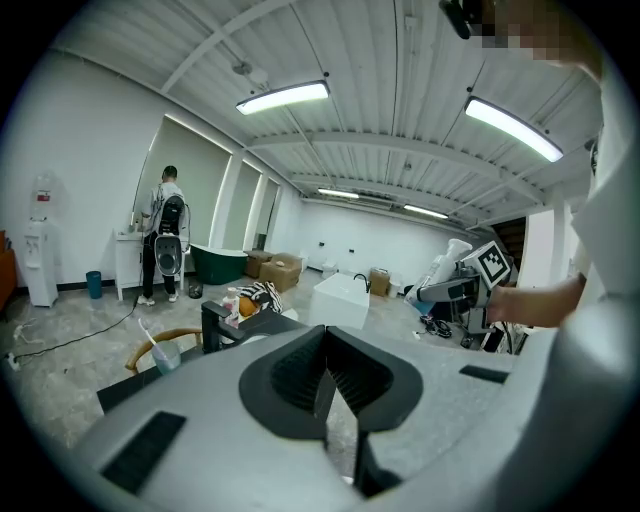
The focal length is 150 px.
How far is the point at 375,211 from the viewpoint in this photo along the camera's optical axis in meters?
4.391

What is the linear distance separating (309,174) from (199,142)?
105.31 inches

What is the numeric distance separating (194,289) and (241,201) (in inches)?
86.64

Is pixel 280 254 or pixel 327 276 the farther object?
pixel 327 276

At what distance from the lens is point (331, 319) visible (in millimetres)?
1797

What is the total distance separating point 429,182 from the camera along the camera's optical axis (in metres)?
2.502

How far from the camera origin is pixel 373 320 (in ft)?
8.279

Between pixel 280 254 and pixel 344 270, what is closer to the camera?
pixel 280 254

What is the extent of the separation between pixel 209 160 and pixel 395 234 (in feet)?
16.958

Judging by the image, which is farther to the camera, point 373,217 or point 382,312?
point 373,217

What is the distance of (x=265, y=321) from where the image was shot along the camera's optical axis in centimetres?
67.9

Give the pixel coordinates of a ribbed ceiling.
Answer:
[400, 61]

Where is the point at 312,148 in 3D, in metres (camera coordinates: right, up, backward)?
(-0.159, 1.745, -2.176)

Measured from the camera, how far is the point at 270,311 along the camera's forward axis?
0.781m

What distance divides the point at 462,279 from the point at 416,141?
2.331 meters

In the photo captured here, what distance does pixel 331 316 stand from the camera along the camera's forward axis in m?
1.796

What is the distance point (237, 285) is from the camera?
253.6cm

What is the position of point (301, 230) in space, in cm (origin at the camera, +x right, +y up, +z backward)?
(-75.5, 88.8, -543.3)
